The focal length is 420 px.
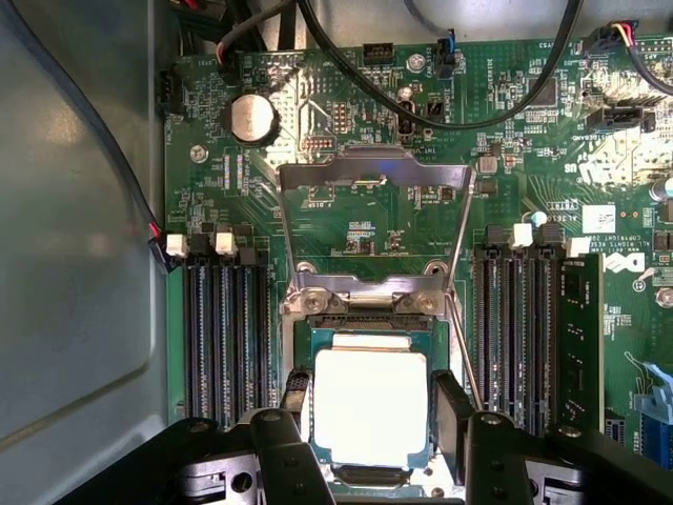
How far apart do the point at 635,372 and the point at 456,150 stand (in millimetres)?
118

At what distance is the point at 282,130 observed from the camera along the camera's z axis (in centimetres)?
17.8

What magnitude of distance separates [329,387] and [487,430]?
0.063m

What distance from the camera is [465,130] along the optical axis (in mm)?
172

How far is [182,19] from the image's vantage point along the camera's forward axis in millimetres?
155

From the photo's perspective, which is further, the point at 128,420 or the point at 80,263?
the point at 128,420

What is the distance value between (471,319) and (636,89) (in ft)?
0.377

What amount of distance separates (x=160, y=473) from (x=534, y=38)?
0.697 feet

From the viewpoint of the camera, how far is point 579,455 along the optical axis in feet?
0.291

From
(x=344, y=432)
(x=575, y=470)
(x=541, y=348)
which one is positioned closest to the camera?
(x=575, y=470)

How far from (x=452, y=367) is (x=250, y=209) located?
10.9 centimetres

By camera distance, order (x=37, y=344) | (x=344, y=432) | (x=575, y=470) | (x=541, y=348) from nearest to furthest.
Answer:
(x=575, y=470) → (x=37, y=344) → (x=344, y=432) → (x=541, y=348)

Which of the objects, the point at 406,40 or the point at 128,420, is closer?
the point at 128,420

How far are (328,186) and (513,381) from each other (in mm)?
112

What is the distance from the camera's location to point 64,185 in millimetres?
125

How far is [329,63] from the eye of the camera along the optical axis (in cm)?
17.7

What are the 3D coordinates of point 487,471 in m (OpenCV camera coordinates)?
(0.029, 0.041, 0.078)

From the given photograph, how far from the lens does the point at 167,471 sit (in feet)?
0.270

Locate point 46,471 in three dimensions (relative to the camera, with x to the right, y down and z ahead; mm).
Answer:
(-83, 62, 118)

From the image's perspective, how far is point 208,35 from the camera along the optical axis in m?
0.162

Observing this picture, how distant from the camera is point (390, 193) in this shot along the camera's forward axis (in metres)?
0.175

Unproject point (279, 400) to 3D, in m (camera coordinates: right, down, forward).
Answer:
(-0.025, 0.062, 0.178)

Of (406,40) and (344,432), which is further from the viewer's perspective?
(406,40)
